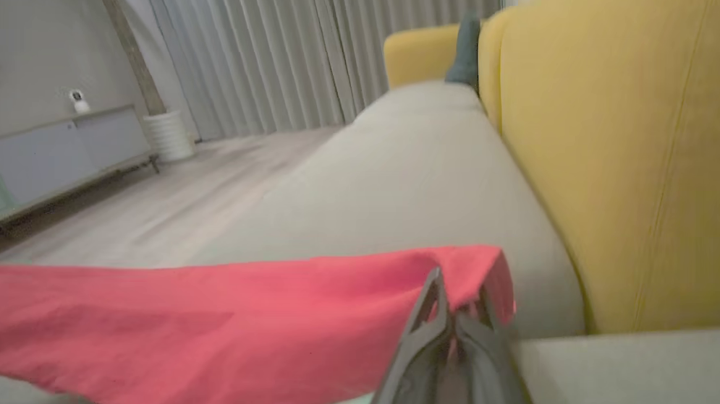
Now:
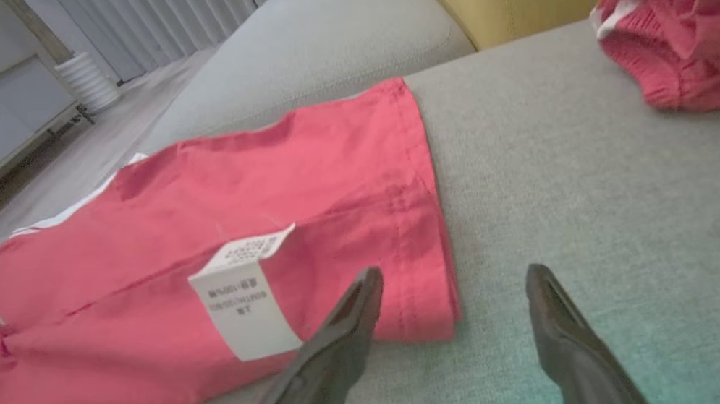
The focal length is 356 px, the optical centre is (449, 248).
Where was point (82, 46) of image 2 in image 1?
[177, 104]
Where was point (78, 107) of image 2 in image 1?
[151, 156]
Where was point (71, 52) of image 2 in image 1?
[165, 107]
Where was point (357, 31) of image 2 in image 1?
[449, 213]
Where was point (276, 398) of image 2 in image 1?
on the gripper
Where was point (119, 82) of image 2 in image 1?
[197, 140]
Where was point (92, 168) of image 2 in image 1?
[136, 220]
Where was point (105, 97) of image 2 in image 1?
[179, 151]
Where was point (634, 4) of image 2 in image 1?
out of view
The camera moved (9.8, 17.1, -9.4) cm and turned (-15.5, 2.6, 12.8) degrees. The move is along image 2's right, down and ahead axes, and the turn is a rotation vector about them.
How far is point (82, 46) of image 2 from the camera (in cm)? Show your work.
Match in image 1: (177, 104)
Lens distortion: too large to triangulate
Depth by eye ≈ 278.3 cm
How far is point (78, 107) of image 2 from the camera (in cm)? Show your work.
Match in image 1: (151, 156)
Lens distortion: too large to triangulate
Depth by eye ≈ 238.4 cm
